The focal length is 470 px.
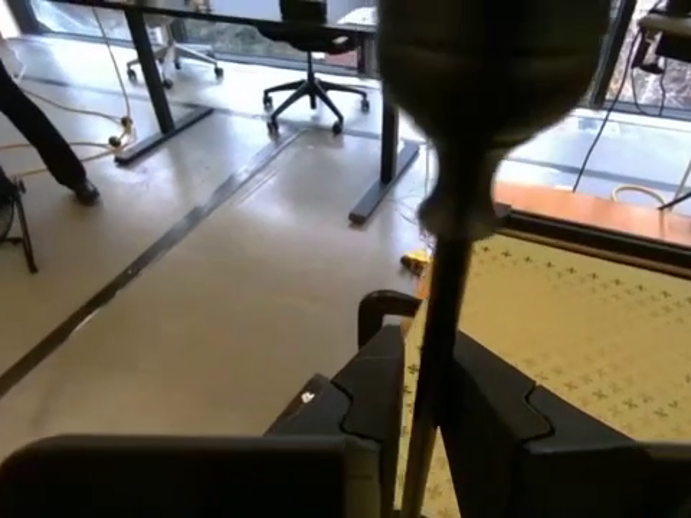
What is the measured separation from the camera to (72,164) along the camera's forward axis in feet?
6.894

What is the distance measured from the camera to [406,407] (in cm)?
24.8

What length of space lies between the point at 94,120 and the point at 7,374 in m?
1.897

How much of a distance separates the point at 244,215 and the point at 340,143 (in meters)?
0.812

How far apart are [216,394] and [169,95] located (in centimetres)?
245.5

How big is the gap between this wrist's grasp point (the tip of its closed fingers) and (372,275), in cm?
169.5

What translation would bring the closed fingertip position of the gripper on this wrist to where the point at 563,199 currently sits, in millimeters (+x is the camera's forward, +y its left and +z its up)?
(516, -284, 102)

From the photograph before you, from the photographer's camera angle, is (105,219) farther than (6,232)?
Yes

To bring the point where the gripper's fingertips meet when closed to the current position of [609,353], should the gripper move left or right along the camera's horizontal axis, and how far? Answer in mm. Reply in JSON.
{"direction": "right", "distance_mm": 145}

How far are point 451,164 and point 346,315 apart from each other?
1.597 m

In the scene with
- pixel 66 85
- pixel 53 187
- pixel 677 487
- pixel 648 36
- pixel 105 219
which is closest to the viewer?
pixel 677 487

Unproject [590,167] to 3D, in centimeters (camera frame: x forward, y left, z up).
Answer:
(239.2, -130.2, 48.4)

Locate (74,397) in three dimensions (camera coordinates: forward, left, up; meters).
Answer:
(1.412, 0.800, -0.411)

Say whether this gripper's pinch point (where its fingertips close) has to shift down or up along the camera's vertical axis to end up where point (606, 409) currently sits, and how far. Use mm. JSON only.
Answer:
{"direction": "down", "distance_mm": 63}

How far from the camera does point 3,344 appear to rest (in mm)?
1575

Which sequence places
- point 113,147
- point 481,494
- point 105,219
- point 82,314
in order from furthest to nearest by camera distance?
point 113,147
point 105,219
point 82,314
point 481,494

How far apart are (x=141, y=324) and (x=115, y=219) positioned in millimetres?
703

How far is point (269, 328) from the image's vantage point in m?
1.606

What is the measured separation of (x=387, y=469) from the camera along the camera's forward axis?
67mm

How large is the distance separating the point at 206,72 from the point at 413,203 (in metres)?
2.189

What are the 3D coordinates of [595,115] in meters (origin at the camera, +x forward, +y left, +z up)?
(2.881, -1.597, 0.915)

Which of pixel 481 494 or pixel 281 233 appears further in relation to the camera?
pixel 281 233

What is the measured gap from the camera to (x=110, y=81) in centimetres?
332.0

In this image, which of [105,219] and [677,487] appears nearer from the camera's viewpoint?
[677,487]

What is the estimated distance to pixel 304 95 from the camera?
9.962 ft

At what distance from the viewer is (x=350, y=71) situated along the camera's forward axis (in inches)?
121.54

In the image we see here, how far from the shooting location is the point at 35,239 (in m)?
2.012
